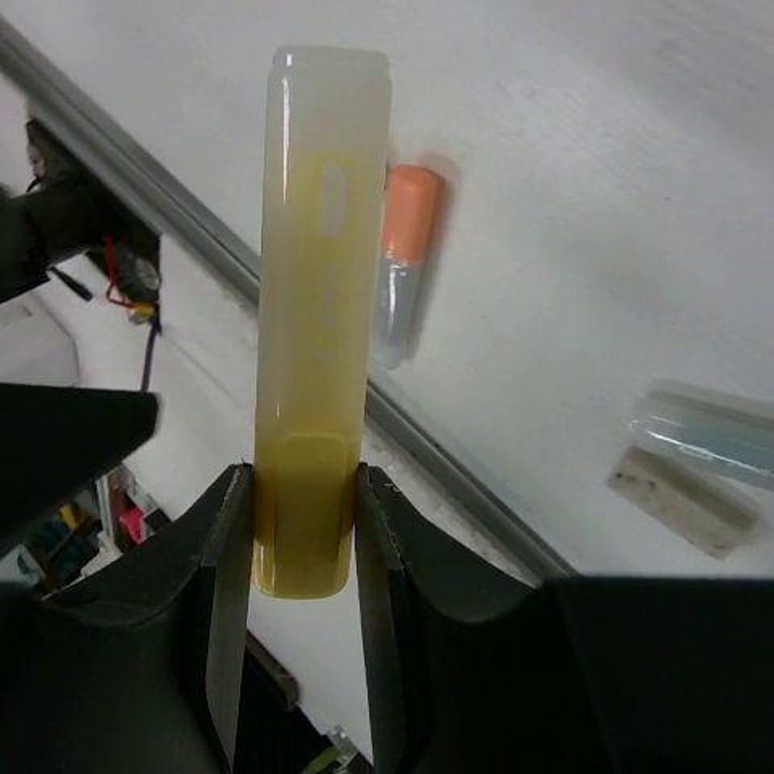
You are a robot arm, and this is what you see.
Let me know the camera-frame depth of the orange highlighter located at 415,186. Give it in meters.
The camera is 0.279 m from the orange highlighter located at 415,186.
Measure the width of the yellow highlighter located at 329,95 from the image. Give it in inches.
The yellow highlighter located at 329,95: about 0.8 in.
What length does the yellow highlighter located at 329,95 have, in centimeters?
About 10.9 cm, I think.
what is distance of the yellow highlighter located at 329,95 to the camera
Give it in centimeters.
Depth: 10.9 cm.
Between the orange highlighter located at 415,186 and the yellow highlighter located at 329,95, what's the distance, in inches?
Best guess: 7.1 in.
